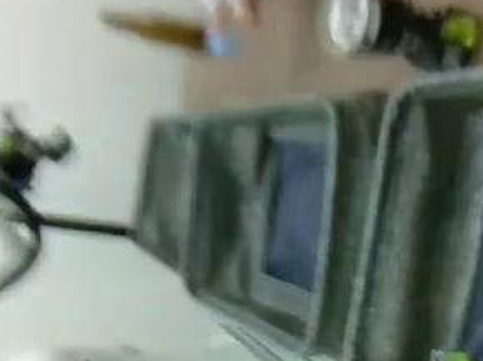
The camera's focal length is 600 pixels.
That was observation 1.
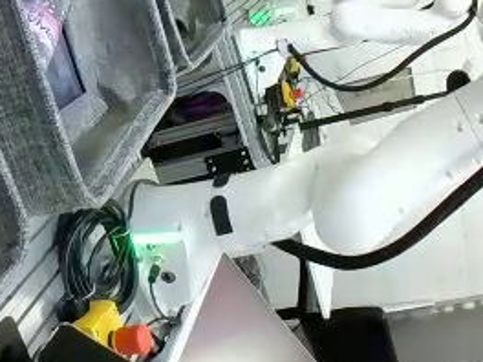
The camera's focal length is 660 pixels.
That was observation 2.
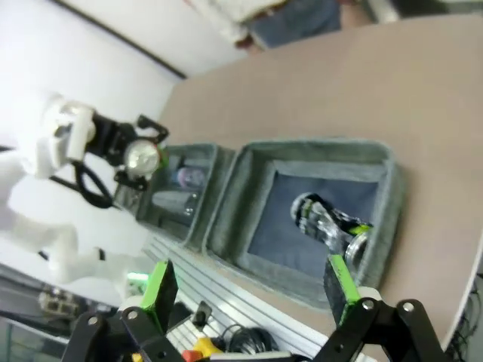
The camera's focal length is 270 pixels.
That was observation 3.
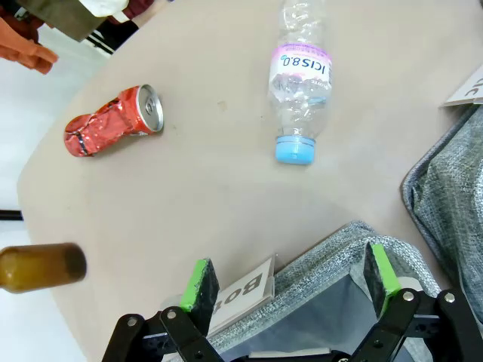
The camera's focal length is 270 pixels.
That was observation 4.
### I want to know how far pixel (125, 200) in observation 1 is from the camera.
approx. 1556 mm

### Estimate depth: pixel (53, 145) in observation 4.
approx. 345 mm

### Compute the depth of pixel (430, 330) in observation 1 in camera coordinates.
approx. 426 mm

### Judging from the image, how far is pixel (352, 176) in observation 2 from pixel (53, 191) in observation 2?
approx. 528 mm

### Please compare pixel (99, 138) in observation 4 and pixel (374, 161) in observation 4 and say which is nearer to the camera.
pixel (374, 161) in observation 4

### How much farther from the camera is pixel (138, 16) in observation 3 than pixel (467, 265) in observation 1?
984 mm

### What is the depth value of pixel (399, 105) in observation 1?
approx. 407 mm

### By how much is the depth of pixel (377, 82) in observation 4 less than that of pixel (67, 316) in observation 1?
1367 mm

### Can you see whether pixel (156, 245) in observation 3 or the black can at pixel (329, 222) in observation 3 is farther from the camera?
pixel (156, 245) in observation 3

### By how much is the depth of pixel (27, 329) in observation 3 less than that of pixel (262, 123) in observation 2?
1433 mm

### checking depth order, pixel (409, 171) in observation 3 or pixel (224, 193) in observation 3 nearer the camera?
pixel (409, 171) in observation 3

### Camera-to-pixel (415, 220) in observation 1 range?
approx. 416 mm

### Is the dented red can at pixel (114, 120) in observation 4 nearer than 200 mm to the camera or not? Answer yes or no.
no

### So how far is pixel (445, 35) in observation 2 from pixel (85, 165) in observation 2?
approx. 1582 mm

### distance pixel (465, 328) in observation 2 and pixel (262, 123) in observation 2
approx. 2261 mm

